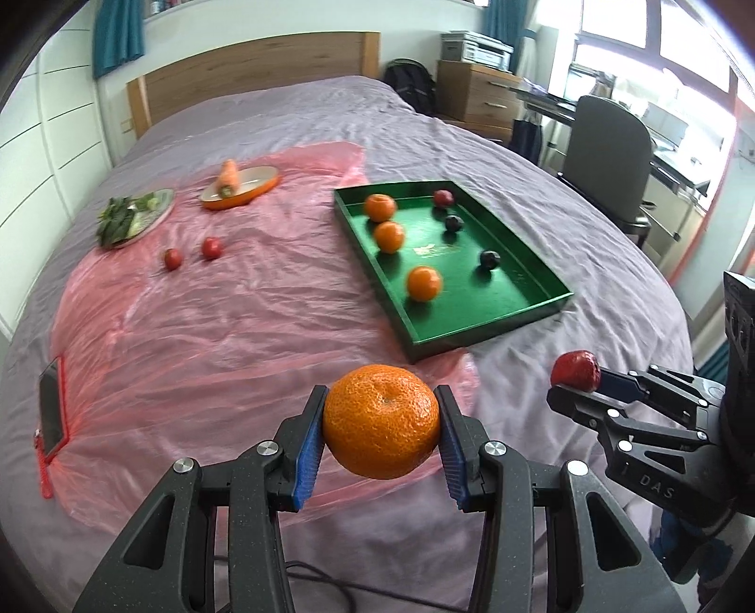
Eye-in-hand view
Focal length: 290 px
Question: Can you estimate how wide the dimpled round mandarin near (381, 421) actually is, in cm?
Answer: Approximately 4.1 centimetres.

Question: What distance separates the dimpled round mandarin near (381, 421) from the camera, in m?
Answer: Approximately 0.090 metres.

